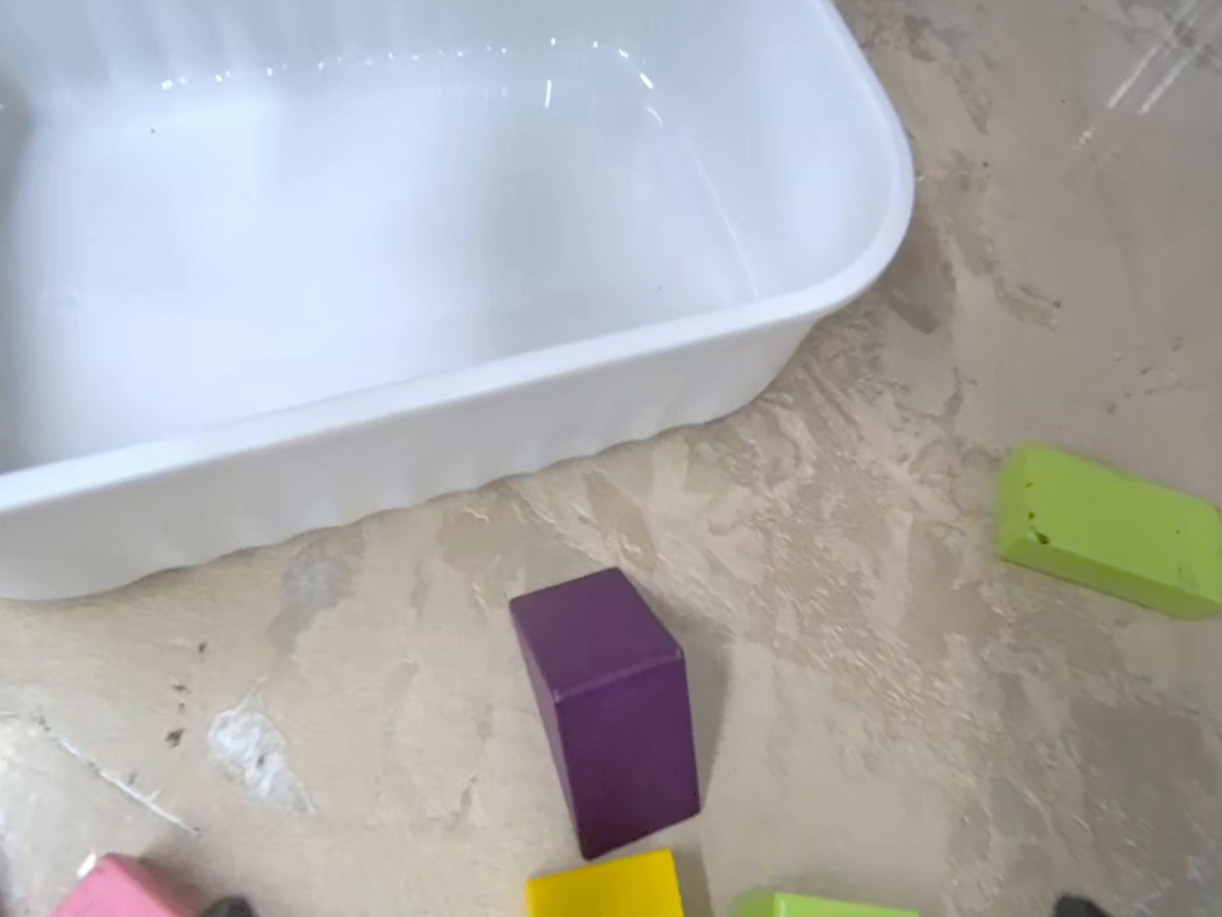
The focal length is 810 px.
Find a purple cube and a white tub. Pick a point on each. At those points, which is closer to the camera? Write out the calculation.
Purple cube: pixel (597, 643), depth ≈ 17.5 cm
White tub: pixel (155, 181), depth ≈ 22.5 cm
Compare the depths: 17.5 < 22.5
Closer: purple cube
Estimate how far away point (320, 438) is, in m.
0.144
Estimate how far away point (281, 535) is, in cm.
18.5
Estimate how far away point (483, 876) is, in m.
0.174
